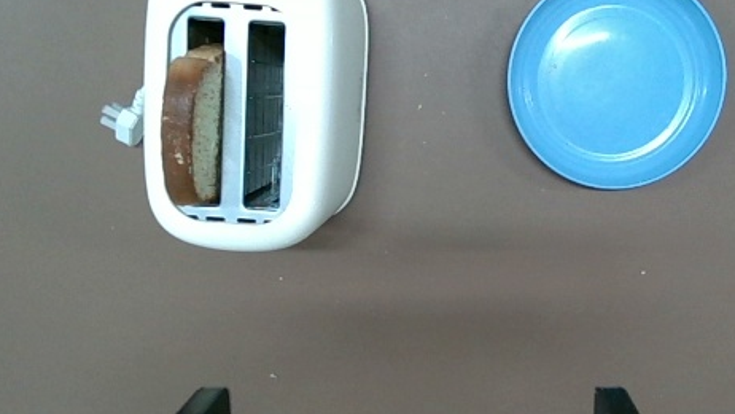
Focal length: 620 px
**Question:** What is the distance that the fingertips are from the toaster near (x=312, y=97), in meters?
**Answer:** Roughly 0.287 m

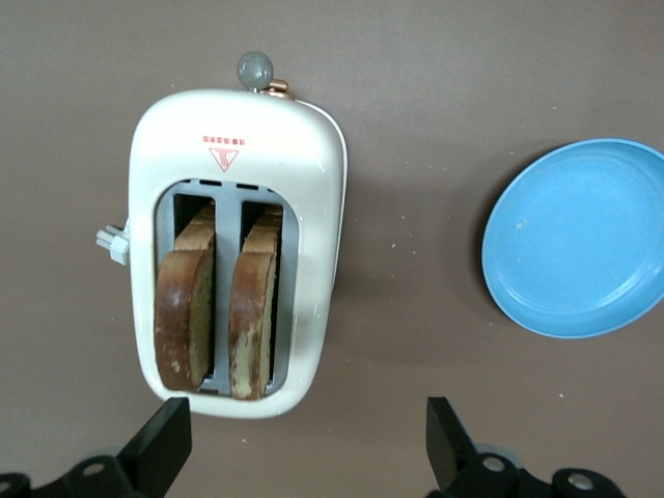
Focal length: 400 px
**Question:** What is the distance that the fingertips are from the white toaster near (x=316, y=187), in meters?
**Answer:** Roughly 0.119 m

